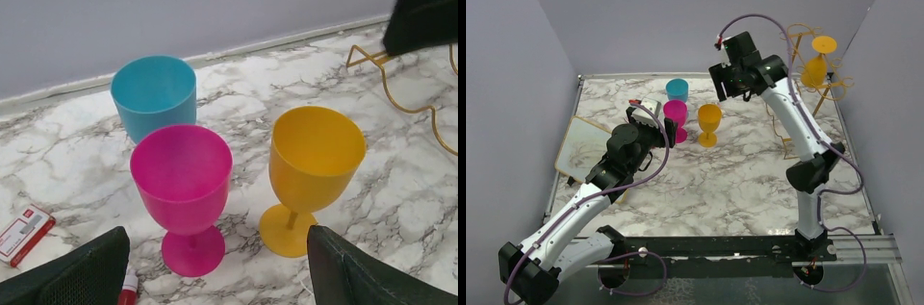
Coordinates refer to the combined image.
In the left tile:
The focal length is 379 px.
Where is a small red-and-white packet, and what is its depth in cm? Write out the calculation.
Position in the image: (21, 236)
Opposite edges: (10, 224), (34, 246)
Size in the image = sqrt((34 - 10)^2 + (246 - 224)^2) = 33 px
True size ≈ 3.9 cm
Depth = focal length * true size / size in the image = 379 * 3.9 / 33 = 44.8 cm
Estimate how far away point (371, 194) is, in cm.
49.9
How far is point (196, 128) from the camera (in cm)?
33.5
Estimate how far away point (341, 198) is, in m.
0.495
